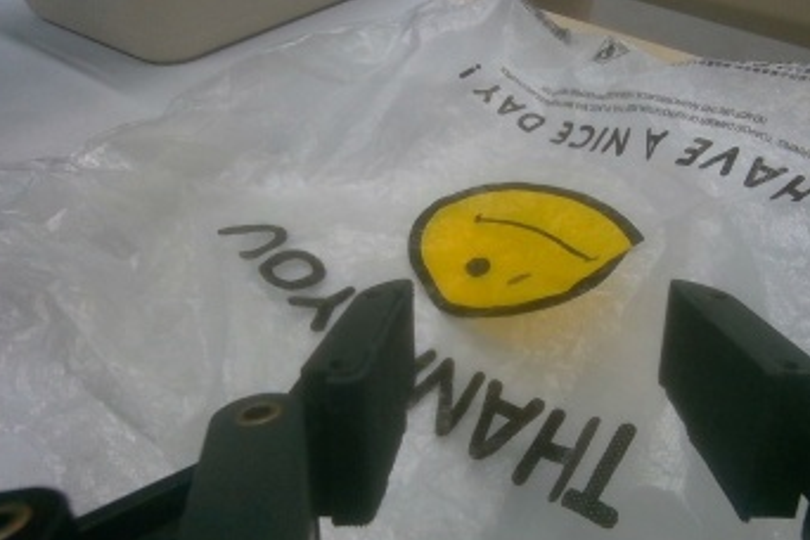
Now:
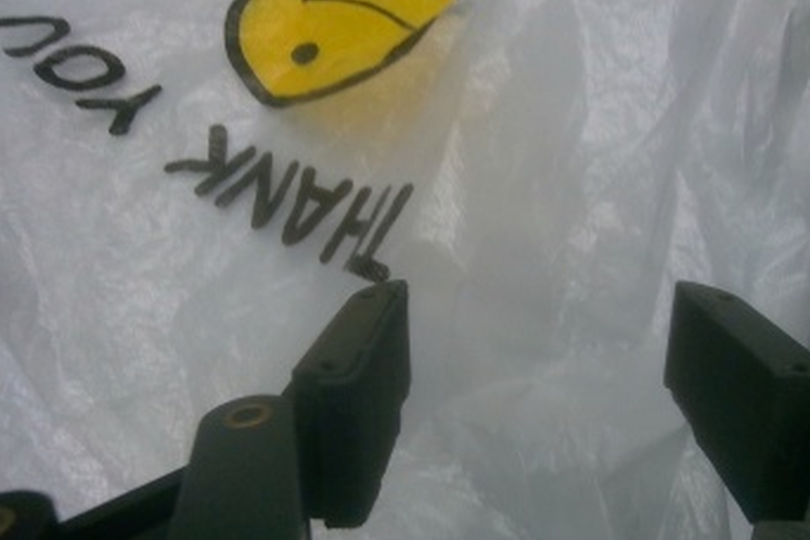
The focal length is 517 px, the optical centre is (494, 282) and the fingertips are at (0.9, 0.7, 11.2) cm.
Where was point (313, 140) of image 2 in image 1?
[499, 354]
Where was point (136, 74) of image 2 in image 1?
[334, 276]
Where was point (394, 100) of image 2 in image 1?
[584, 328]
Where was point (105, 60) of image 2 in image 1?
[311, 263]
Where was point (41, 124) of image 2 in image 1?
[260, 318]
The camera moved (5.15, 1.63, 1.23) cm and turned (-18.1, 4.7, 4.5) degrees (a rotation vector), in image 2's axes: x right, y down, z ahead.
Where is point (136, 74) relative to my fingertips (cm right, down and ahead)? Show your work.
Match in image 1: (334, 276)
Lens distortion: small
Without the rotation = (334, 276) rotated by (18.1, -4.7, -4.5) degrees = (269, 119)
Disparity in x = 269 - 136 = 133 px
Pixels from centre = 269 - 494 = -225 px
Depth = (focal length × move right - pixels from centre × move ahead) / disparity = (517 × 5.15 - (-225) × 1.23) / 133 = (2662.55 - (-276.75)) / 133 = 2939.3 / 133 = 22.1 cm
Right of the camera ≈ -15.5 cm
Down from the camera ≈ -9.0 cm
From the fingertips = (right, down, depth) - fingertips = (-15.5, -9.0, 22.1) - (0.9, 0.7, 11.2) = (-16.4, -9.7, 10.9) cm
Is that point where the fingertips would close? no
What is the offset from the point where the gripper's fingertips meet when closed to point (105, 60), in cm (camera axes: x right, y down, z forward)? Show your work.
Match in image 1: (311, 263)
Lens distortion: small
Without the rotation = (311, 263) rotated by (18.1, -4.7, -4.5) degrees = (241, 106)
Disparity in x = 241 - 105 = 136 px
Pixels from centre = 241 - 494 = -253 px
Depth = (focal length × move right - pixels from centre × move ahead) / disparity = (517 × 5.15 - (-253) × 1.23) / 136 = (2662.55 - (-311.19)) / 136 = 2973.74 / 136 = 21.9 cm
Right of the camera ≈ -16.7 cm
Down from the camera ≈ -9.5 cm
From the fingertips = (right, down, depth) - fingertips = (-16.7, -9.5, 21.9) - (0.9, 0.7, 11.2) = (-17.6, -10.2, 10.7) cm
Is that point where the fingertips would close? no
